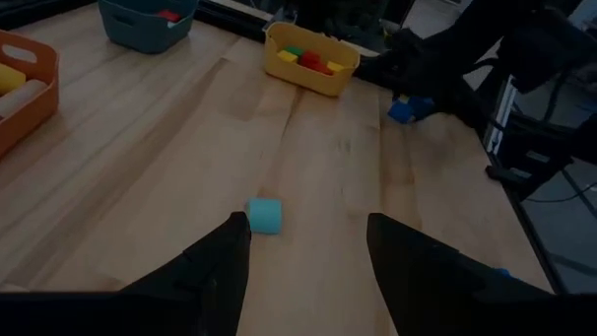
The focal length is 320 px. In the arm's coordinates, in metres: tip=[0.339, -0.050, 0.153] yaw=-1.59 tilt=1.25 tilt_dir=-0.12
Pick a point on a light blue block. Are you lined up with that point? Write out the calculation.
Light blue block: at (264, 216)
Spot straight below the gripper: below the image
Error right in the image ≈ 0.011 m
Error up in the image ≈ 0.127 m
Image right, in the arm's axes = (cos(yaw), sin(yaw)) = (cos(-1.59), sin(-1.59)) = (-0.019, -1.000)
Image up, in the arm's axes = (-sin(yaw), cos(yaw)) = (1.000, -0.019)
Move = error right × image right + error up × image up = 0.011 × (-0.019, -1.000) + 0.127 × (1.000, -0.019) = (0.127, -0.013) m
Goal = tip + move = (0.339, -0.050) + (0.127, -0.013) = (0.466, -0.063) m
Length of the move = √(0.127² + (-0.013)²) = 0.128 m
Lined up (within 0.02 m)? 0.128 ≥ 0.02, so no
